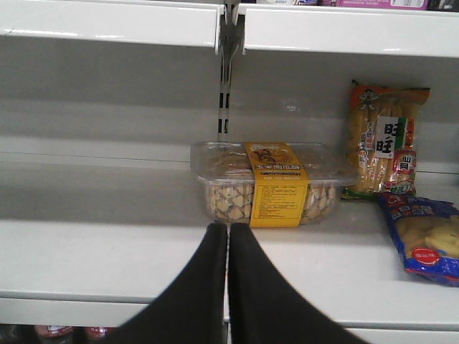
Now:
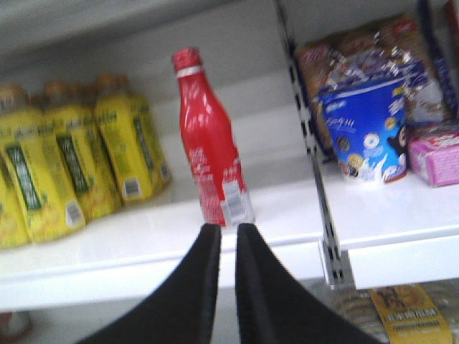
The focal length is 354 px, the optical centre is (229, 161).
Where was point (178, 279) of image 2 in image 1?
on the gripper
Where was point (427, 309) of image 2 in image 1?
[293, 165]
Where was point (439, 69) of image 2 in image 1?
out of view
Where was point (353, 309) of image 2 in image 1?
[229, 161]
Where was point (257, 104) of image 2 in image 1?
out of view
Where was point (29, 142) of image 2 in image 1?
out of view
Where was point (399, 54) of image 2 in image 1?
out of view
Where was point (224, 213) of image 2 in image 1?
out of view
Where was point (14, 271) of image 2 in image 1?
out of view
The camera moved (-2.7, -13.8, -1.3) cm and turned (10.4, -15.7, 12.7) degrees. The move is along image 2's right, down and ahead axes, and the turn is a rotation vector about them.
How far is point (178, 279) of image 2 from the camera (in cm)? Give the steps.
In image 1: it moves with the camera, so can't triangulate
Depth by eye: about 8.1 cm
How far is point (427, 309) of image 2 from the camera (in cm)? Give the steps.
In image 1: (293, 165)
Lens distortion: small
With the camera's turn undone = (293, 165) rotated by (-10.4, 15.7, -12.7) degrees = (409, 206)
Parallax in y = 206 - 309 = -103 px
Pixels from centre = 206 - 161 = 45 px
Depth = (focal length * move down - pixels from centre * move ahead) / parallax = (354 * (-13.8) - 45 * (-1.3)) / (-103) = (-4885.2 - (-58.5)) / (-103) = -4826.7 / (-103) = 46.9 cm
